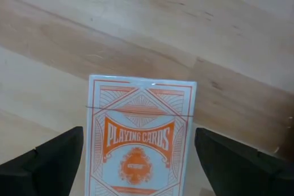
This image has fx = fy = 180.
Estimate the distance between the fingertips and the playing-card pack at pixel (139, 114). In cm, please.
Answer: 1.2cm
